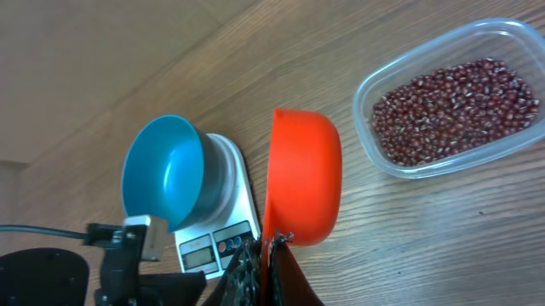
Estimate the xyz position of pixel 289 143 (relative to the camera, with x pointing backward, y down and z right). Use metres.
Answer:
(-0.097, -0.003, 0.007)

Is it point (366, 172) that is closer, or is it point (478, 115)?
point (478, 115)

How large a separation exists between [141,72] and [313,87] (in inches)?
15.93

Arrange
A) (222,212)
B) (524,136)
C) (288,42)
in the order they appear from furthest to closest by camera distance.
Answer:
(288,42) > (222,212) > (524,136)

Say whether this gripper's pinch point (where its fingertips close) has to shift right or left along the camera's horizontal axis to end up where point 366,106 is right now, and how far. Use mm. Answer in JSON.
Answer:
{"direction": "right", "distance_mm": 104}

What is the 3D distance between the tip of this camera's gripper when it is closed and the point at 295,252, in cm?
28.5

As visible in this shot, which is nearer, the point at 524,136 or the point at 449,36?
the point at 524,136

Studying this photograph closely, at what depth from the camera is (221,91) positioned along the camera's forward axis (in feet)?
1.614

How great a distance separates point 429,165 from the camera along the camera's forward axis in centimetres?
24.0

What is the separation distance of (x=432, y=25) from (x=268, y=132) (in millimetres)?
251

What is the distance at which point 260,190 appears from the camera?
1.338 feet

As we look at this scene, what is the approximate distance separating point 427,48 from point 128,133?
1.927 ft

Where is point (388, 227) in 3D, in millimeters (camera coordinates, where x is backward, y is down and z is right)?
(-311, 86, 134)

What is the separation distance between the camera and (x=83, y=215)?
63.7 cm

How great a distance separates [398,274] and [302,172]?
0.888ft

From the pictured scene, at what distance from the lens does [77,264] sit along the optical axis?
182 millimetres

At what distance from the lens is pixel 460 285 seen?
0.882ft

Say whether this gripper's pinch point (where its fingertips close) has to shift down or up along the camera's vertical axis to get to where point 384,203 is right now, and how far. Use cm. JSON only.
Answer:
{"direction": "down", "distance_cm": 2.5}

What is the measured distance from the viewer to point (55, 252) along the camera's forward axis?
0.182m

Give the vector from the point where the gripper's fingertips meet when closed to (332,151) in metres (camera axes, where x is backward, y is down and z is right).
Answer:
(-0.004, -0.035, 0.022)

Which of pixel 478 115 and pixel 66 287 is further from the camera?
pixel 478 115

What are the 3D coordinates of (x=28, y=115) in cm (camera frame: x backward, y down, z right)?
(-64.4, -8.6, -56.9)

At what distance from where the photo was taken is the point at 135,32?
1.663 feet

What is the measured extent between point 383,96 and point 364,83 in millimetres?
39

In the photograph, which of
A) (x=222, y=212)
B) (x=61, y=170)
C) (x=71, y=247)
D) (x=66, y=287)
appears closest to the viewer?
(x=66, y=287)

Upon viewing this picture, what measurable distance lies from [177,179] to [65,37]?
0.332 m

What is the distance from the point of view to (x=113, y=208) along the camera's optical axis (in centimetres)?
58.2
